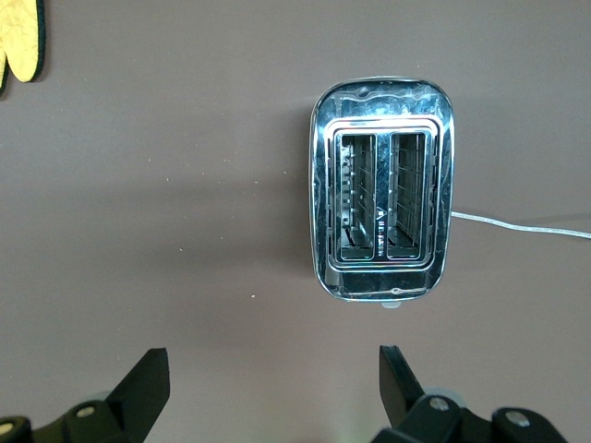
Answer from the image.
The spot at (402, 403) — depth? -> roughly 11.6 centimetres
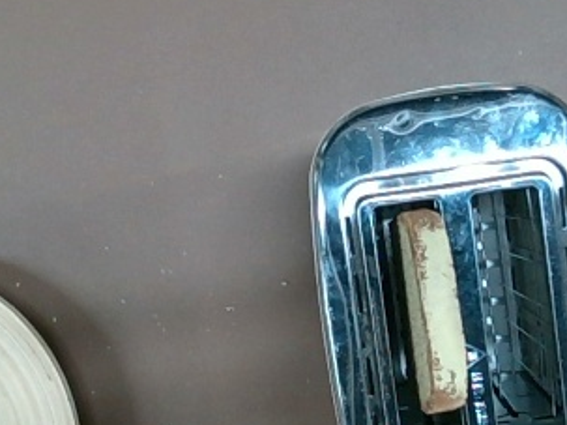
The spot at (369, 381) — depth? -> roughly 38.2 centimetres
